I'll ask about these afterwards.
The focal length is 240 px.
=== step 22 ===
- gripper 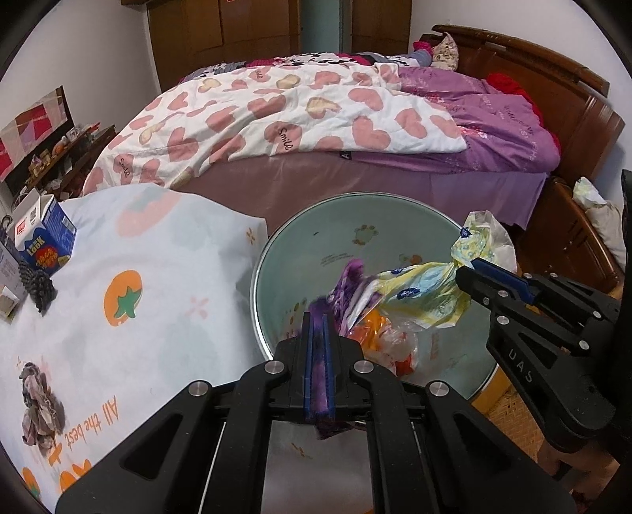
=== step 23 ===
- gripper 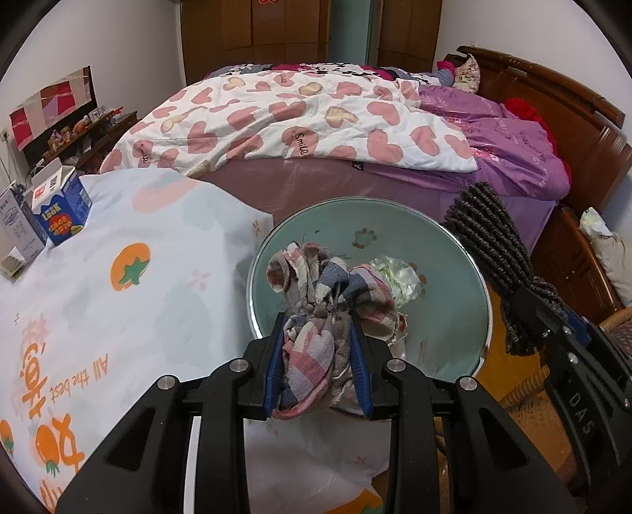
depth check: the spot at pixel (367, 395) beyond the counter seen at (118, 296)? No
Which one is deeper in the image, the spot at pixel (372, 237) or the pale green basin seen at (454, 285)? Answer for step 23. spot at pixel (372, 237)
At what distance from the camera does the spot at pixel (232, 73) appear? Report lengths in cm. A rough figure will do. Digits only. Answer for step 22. 82
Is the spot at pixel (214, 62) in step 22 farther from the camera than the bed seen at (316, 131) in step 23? Yes
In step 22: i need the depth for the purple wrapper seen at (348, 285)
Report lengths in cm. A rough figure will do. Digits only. 18
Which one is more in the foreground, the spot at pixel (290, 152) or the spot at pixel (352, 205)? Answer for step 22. spot at pixel (352, 205)
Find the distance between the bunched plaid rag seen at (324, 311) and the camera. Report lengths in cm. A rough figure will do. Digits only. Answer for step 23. 11
